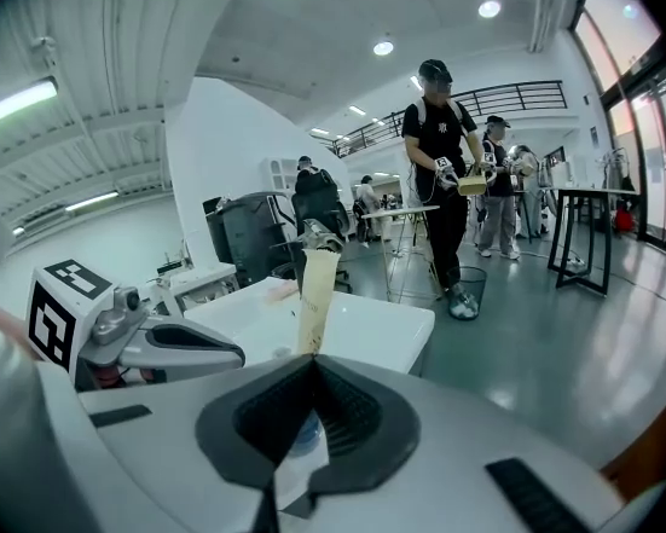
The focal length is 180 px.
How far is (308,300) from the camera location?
0.456ft

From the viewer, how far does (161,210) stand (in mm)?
3454

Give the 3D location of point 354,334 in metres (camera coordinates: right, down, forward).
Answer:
(0.045, 0.136, 0.355)

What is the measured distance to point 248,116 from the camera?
250.5 centimetres

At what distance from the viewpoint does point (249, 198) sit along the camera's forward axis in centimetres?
154.7

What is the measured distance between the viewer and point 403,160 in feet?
15.394

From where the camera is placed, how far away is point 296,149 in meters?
3.324

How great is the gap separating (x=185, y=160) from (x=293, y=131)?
2637 millimetres

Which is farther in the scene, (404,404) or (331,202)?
(331,202)

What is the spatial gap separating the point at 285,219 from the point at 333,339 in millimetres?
1674

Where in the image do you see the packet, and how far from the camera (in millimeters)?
(317, 302), 137 millimeters

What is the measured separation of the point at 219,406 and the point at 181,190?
7.069 feet

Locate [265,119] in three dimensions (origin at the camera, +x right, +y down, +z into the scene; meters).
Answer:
(-1.231, -2.804, 2.774)

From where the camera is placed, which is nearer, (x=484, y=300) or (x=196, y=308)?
(x=196, y=308)

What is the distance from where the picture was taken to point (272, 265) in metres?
1.710

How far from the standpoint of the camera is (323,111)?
5871 millimetres

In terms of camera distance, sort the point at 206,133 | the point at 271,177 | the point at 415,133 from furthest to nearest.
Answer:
the point at 271,177 → the point at 206,133 → the point at 415,133

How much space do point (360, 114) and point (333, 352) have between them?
851.0 cm
